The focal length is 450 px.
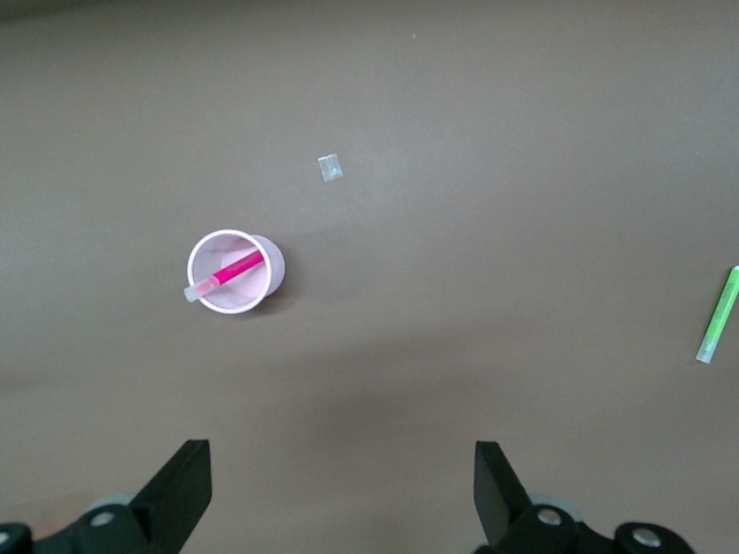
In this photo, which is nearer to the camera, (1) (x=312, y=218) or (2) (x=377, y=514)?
(1) (x=312, y=218)

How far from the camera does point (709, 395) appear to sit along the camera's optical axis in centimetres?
58.7

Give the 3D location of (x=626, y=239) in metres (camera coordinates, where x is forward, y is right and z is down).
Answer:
(0.565, 0.322, -0.054)

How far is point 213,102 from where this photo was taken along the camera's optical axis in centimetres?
54.7

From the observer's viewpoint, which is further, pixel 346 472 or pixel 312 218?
pixel 346 472

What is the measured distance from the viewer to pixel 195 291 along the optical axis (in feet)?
1.56

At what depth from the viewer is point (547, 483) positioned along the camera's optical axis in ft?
1.97

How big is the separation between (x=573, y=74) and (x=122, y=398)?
27.84 inches

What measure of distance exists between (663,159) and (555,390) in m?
0.32

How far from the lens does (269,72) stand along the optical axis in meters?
0.54

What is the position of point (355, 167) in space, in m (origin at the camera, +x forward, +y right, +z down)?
(0.555, -0.022, -0.141)

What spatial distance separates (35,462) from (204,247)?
0.40 metres

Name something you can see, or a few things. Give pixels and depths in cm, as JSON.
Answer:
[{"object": "small scrap", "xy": [330, 169], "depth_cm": 55.5}]

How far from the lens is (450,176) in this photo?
1.824 feet

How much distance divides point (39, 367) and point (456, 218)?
57.7cm

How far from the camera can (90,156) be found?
554mm

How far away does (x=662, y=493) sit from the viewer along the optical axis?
60.1 centimetres
